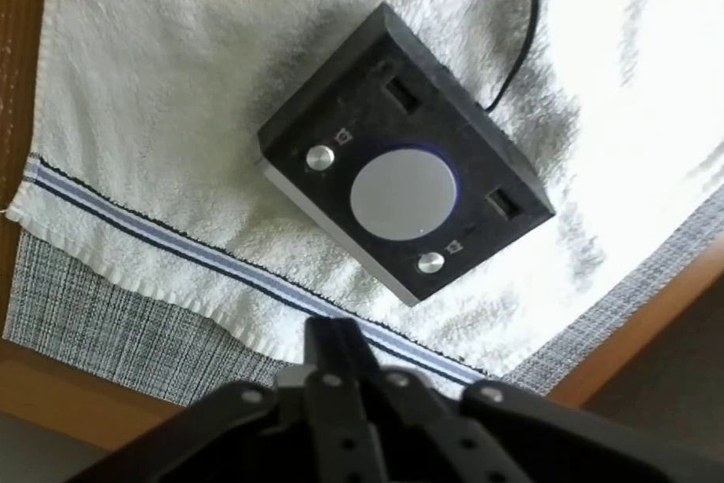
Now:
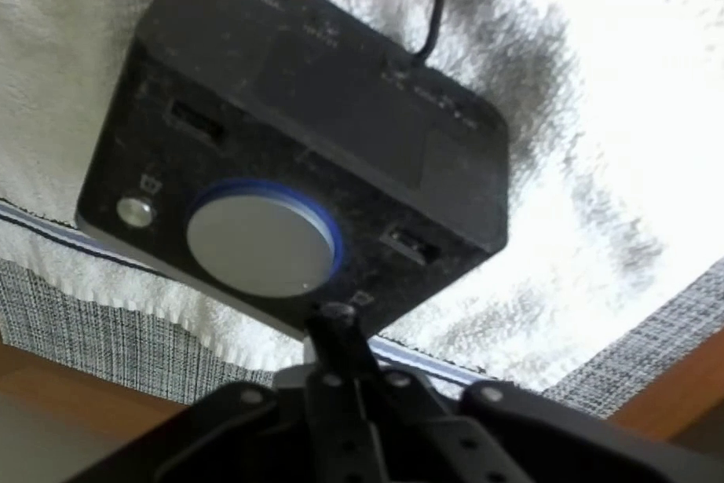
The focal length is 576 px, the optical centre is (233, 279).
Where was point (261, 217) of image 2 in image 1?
[416, 175]
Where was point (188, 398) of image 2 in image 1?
[184, 399]
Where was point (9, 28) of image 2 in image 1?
[176, 41]
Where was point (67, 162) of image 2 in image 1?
[172, 157]
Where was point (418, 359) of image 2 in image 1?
[415, 351]
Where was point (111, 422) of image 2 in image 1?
[87, 436]
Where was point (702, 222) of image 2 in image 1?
[624, 240]
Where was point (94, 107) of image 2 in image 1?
[221, 113]
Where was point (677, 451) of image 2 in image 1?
on the gripper
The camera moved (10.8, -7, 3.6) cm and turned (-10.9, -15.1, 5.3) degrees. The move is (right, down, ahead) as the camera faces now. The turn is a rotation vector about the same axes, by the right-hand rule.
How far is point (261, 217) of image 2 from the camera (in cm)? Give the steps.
In image 1: (416, 175)
Lens distortion: small
Corrected for the turn = (416, 175) rotated by (10.9, 15.1, -5.3) degrees = (603, 4)
Disparity in x = 603 - 261 = 342 px
Pixels from centre = 603 - 233 = 370 px
Depth = (focal length · move right - pixels from centre · move ahead) / disparity = (576 · 10.8 - 370 · 3.6) / 342 = (6220.8 - 1332) / 342 = 4888.8 / 342 = 14.3 cm
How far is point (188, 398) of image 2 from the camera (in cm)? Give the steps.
In image 1: (184, 399)
Lens distortion: small
Corrected for the turn = (184, 399) rotated by (10.9, 15.1, -5.3) degrees = (343, 285)
Disparity in x = 343 - 188 = 155 px
Pixels from centre = 343 - 233 = 110 px
Depth = (focal length · move right - pixels from centre · move ahead) / disparity = (576 · 10.8 - 110 · 3.6) / 155 = (6220.8 - 396) / 155 = 5824.8 / 155 = 37.6 cm
